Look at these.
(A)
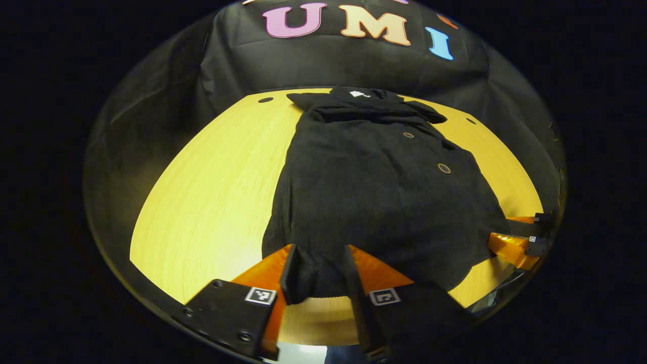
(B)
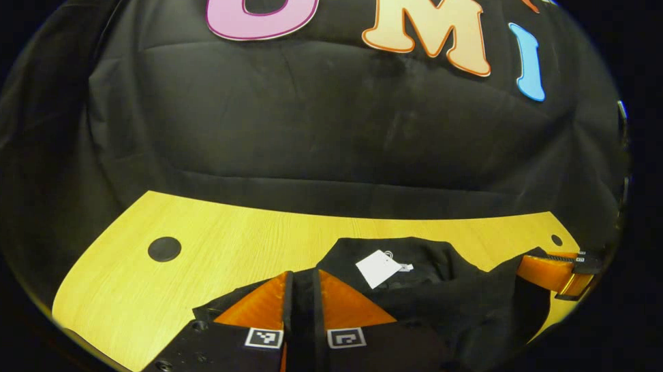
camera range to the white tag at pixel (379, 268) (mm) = 249
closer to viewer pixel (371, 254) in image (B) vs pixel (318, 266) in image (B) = pixel (318, 266) in image (B)
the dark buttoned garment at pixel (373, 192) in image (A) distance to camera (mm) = 158
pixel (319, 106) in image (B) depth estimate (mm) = 394
